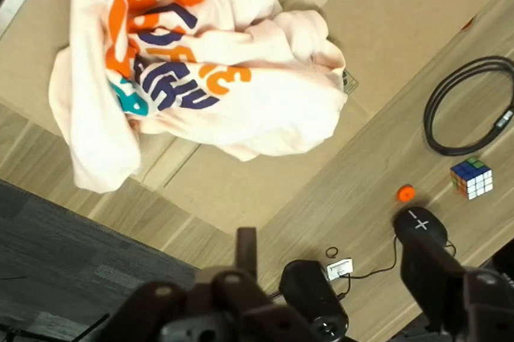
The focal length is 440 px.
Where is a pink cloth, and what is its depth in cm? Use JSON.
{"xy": [206, 68], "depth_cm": 38.2}
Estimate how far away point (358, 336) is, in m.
1.294
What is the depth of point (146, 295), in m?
0.113
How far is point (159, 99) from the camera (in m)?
0.372
